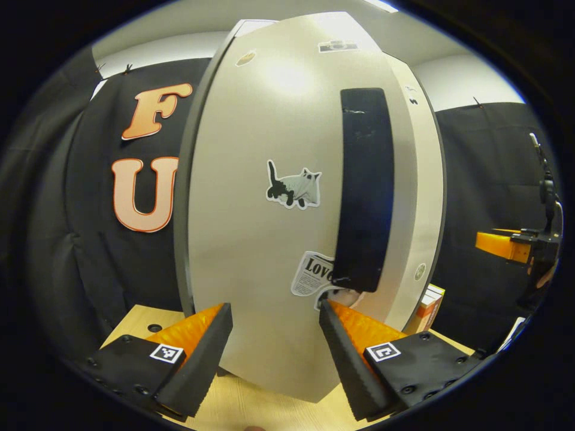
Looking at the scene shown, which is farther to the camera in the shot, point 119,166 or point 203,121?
point 119,166

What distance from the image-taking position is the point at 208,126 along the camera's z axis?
0.659ft

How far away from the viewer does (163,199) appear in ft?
1.905

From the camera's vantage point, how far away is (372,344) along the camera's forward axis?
7.2 cm

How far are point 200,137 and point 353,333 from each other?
10.49 inches

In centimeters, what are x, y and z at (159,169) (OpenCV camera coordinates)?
(-45.9, -19.4, 56.2)

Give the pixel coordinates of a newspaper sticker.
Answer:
(314, 273)

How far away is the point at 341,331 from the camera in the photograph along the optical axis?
3.68 inches

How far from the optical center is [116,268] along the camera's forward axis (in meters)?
0.543

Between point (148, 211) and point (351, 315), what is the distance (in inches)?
28.62

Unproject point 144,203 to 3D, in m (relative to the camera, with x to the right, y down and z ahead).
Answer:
(-0.523, -0.054, 0.562)

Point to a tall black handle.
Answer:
(366,191)

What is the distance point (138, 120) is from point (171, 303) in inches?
35.73

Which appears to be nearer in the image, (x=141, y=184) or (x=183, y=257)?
(x=183, y=257)

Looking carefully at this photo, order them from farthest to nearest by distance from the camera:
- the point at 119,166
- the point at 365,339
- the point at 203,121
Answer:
1. the point at 119,166
2. the point at 203,121
3. the point at 365,339

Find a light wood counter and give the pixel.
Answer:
(251, 403)

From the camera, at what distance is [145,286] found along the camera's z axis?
1.942 feet

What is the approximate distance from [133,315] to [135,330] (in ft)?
0.331

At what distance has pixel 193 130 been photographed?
0.205m

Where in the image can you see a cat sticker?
[293, 187]

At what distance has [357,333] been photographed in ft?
0.289
